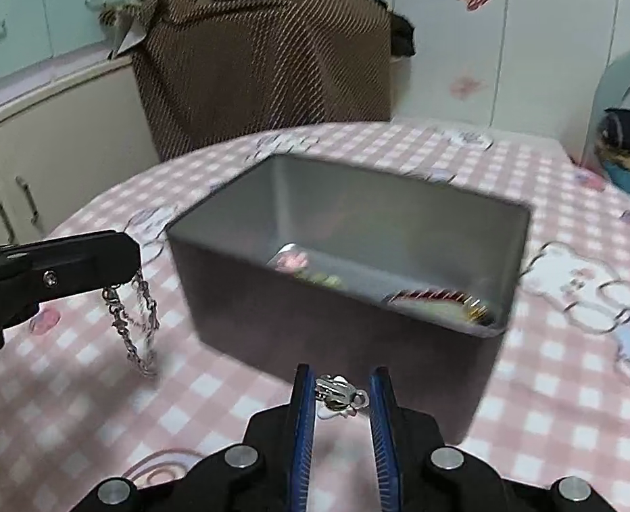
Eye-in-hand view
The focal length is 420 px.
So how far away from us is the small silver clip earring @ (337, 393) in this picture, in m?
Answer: Roughly 0.124 metres.
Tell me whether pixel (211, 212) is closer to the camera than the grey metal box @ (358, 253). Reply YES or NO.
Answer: YES.
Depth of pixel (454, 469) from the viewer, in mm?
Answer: 71 millimetres, roughly.
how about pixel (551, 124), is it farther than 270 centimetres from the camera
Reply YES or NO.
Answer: NO.
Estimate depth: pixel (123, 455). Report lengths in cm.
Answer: Somewhere near 15.4 centimetres.
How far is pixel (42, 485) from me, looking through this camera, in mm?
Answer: Roughly 137 millimetres from the viewpoint.
